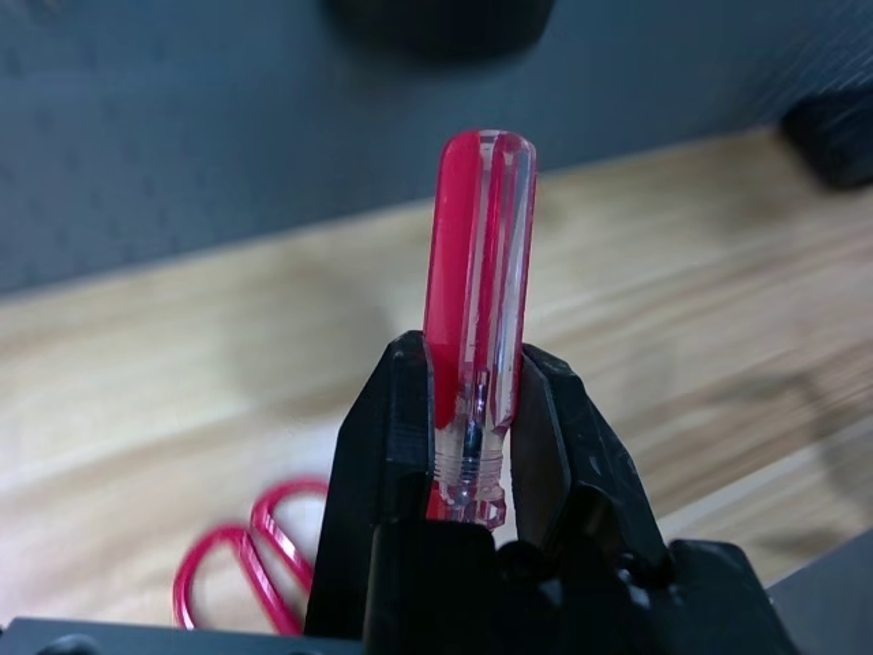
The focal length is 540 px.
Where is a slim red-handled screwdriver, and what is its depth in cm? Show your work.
Location: (482, 247)
Edge pixels: (425, 323), (521, 332)
Size in pixels = sqrt((521 - 425)**2 + (332 - 323)**2) = 96 px
Real size ~ 2.0 cm
Depth = focal length * real size / size in pixels = 540 * 2.0 / 96 = 11.2 cm
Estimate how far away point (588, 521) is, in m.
0.079
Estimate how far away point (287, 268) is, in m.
0.338
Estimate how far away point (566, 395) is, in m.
0.097
